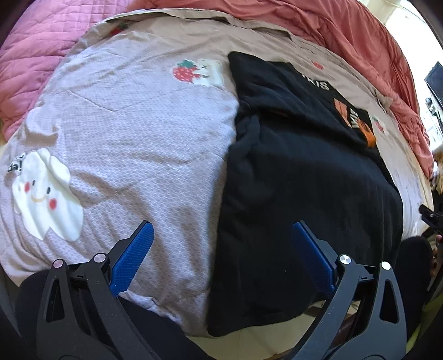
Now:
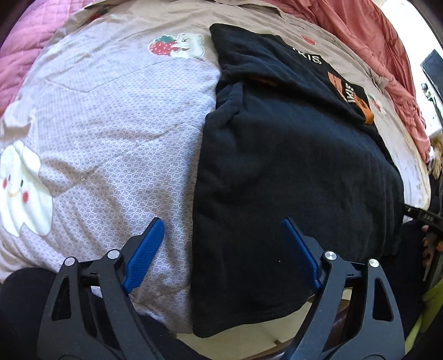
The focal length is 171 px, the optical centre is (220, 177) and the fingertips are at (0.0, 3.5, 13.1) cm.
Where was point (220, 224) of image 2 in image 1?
[239, 239]
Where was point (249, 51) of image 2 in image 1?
[264, 82]
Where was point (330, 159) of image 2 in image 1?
[333, 185]
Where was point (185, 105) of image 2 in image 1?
[209, 134]
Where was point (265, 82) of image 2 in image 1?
[278, 113]
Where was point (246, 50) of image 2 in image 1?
[261, 82]
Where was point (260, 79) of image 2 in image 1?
[273, 111]
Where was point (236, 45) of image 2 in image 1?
[253, 76]
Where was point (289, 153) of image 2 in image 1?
[298, 181]
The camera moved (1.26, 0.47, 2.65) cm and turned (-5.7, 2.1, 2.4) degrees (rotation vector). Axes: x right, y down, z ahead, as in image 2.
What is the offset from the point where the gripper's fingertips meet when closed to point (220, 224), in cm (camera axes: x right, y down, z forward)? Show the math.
Match in image 1: (239, 239)
Lens distortion: too large to triangulate
Depth by eye ≈ 11.5 cm
Right of the camera = (x - centre x) * depth / focal length = (220 - 220) * 11.5 / 171 = 0.0 cm
Down from the camera = (y - centre y) * depth / focal length = (224 - 177) * 11.5 / 171 = 3.2 cm
From the fingertips = (right, down, depth) - fingertips = (0.0, 3.2, 11.5) - (0.0, 3.5, 13.1) = (0.0, -0.3, -1.6) cm
Would closing now pinch that exact spot? yes
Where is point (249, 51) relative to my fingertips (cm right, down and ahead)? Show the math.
Match in image 1: (264, 82)
Lens distortion: too large to triangulate
Depth by eye ≈ 18.7 cm
Right of the camera ≈ 3.9 cm
Down from the camera ≈ -17.4 cm
From the fingertips = (right, down, depth) - fingertips = (3.9, -17.4, 18.7) - (0.0, 3.5, 13.1) = (3.9, -20.9, 5.6) cm
Would closing now pinch that exact spot? no
